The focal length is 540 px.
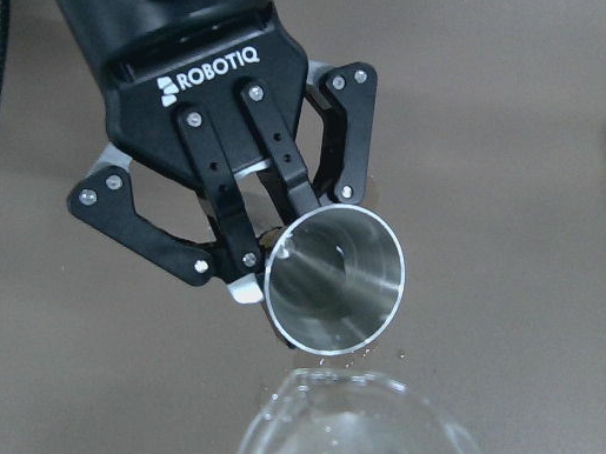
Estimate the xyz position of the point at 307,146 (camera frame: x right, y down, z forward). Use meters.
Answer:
(0.003, -0.057, 0.385)

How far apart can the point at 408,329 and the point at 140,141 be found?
24.2 centimetres

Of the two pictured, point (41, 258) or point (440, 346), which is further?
point (440, 346)

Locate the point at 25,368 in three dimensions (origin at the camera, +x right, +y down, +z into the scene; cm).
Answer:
(-16.8, 8.6, 33.0)

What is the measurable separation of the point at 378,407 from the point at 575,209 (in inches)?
8.27

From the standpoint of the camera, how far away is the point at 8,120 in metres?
0.353

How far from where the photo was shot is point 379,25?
411 millimetres

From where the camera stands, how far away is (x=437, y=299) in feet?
1.251

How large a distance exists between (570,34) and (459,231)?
0.639 ft

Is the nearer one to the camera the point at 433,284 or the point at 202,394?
the point at 202,394

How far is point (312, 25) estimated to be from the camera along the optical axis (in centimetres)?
40.2

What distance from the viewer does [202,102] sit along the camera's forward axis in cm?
20.4

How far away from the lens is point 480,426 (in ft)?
1.217

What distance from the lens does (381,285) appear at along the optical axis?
7.53 inches

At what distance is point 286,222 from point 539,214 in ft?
0.830

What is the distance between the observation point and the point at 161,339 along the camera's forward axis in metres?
0.346

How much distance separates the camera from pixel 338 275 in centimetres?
20.6

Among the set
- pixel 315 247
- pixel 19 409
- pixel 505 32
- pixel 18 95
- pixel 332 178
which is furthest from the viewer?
pixel 505 32

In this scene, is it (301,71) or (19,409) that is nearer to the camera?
(301,71)

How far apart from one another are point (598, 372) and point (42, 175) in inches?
15.95

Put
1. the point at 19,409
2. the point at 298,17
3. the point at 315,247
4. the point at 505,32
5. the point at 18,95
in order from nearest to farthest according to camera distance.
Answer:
the point at 315,247, the point at 19,409, the point at 18,95, the point at 298,17, the point at 505,32

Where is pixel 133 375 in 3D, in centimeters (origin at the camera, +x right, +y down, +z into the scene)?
(-10.5, 9.3, 34.0)

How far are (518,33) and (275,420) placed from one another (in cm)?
34.5
